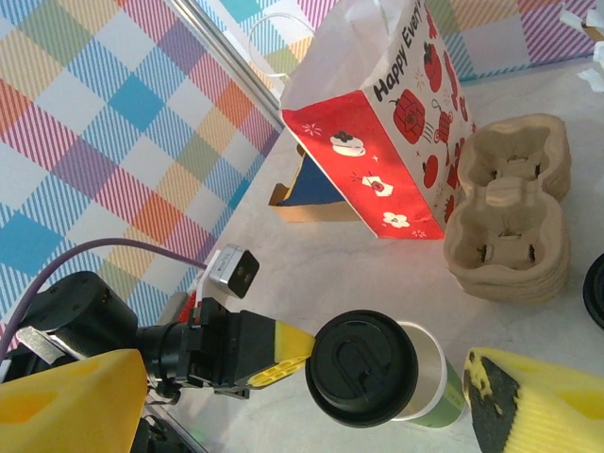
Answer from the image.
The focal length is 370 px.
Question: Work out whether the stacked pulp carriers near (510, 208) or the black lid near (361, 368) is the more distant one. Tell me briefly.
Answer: the stacked pulp carriers

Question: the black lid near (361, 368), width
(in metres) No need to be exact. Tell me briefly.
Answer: Around 0.08 meters across.

